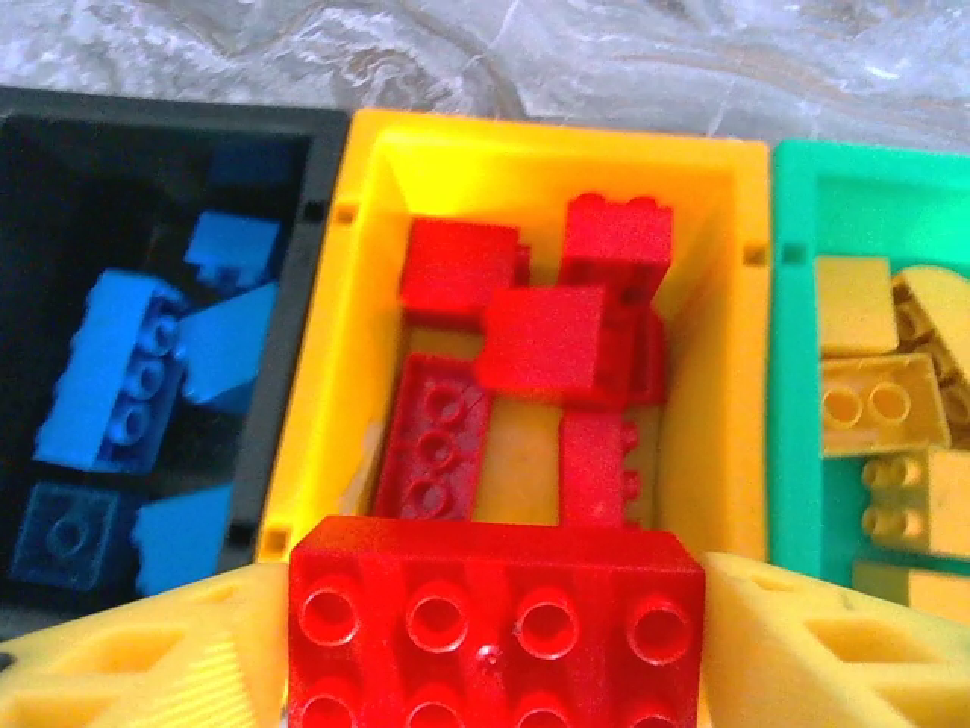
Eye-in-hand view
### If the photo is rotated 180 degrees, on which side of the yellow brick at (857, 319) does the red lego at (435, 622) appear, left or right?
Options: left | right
right

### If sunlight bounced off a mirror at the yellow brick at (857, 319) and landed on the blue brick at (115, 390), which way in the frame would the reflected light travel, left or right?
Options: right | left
left

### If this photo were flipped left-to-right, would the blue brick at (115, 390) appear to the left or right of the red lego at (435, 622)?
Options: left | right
right

